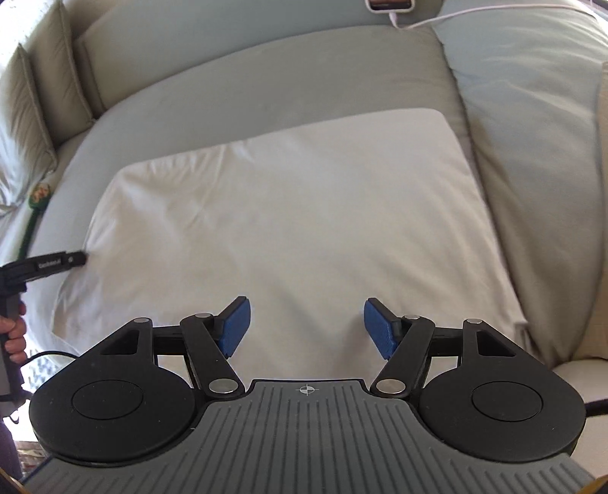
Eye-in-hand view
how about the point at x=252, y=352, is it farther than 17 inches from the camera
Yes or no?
No.
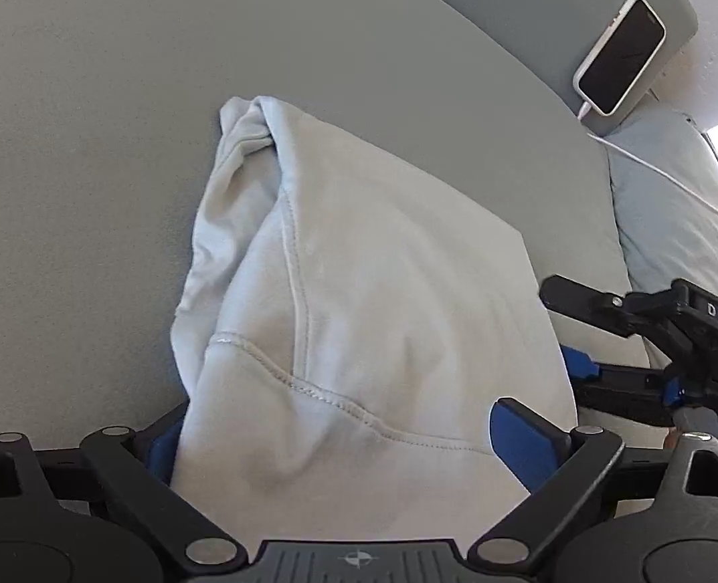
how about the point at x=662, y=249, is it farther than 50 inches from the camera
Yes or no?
No.
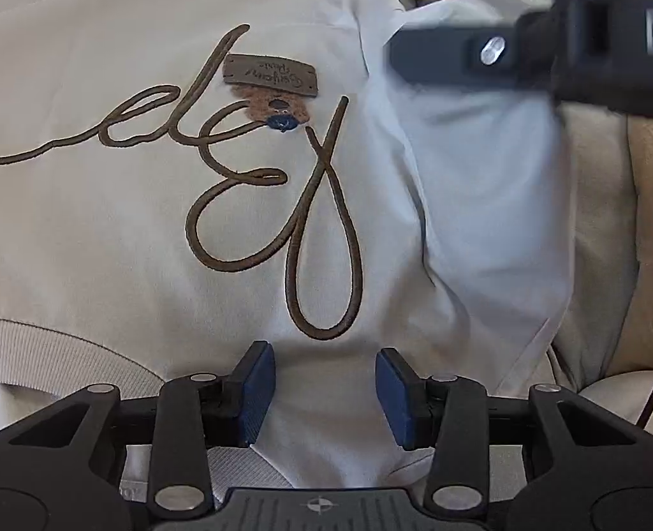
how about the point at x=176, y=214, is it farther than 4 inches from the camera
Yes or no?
Yes.
